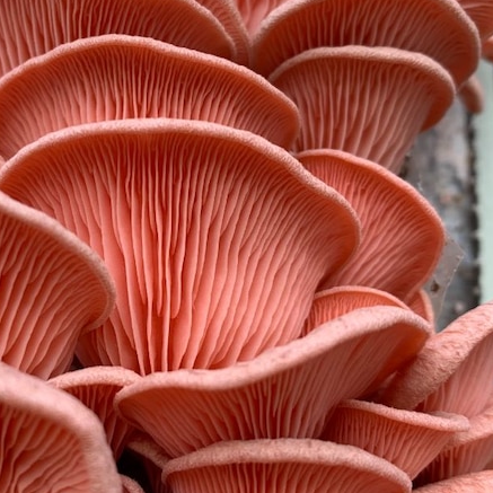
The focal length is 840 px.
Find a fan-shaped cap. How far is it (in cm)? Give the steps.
Pixel: (190, 235)
Edges: (10, 160), (311, 289)
Span in the image = √((311 − 10)² + (289 − 160)²) = 327 px
True span ≈ 5.6 cm
Depth = focal length × true span ÷ span in the image = 840 × 5.6 ÷ 327 = 14.4 cm
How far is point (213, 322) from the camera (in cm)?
14.4
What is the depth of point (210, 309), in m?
0.14
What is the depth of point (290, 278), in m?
0.15
